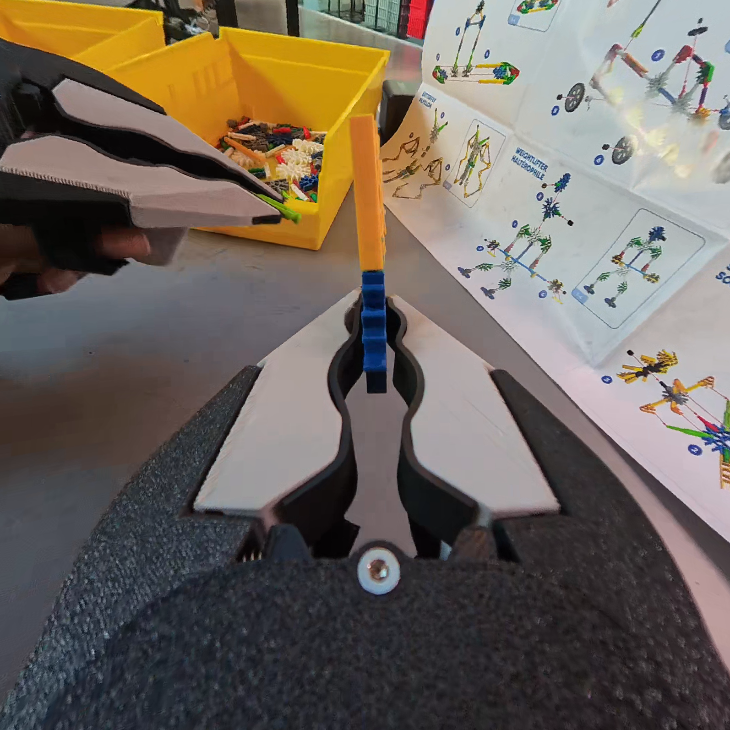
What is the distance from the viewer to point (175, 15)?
3164 mm

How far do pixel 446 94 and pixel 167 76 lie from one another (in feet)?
0.944

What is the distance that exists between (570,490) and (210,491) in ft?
0.213

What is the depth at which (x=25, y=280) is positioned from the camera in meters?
0.196

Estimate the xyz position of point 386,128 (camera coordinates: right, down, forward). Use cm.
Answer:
(3.1, -32.2, 47.3)

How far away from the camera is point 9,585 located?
17.4 centimetres

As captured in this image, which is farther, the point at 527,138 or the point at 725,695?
the point at 527,138

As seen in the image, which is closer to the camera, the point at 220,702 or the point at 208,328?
the point at 220,702

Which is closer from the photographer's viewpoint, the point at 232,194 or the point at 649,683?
the point at 649,683

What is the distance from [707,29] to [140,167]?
326 millimetres

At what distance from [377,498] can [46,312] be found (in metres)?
0.265

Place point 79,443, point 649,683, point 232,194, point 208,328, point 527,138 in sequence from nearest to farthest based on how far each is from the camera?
1. point 649,683
2. point 232,194
3. point 79,443
4. point 208,328
5. point 527,138

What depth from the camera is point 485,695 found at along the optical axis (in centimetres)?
4.4

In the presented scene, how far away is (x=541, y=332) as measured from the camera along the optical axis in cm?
28.2

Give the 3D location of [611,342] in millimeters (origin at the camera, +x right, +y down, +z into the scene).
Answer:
(176, -17, 255)

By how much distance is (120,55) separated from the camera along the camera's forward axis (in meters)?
0.371

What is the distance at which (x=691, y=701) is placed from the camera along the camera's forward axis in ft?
0.147

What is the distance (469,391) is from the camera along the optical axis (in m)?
0.089

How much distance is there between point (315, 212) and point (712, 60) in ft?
0.873

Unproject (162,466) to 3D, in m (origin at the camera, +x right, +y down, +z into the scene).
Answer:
(-0.038, 0.019, 0.074)

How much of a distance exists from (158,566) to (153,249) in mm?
170

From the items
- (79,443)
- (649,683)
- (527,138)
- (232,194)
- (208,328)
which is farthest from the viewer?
(527,138)

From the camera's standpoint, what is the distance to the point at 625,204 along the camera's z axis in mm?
242
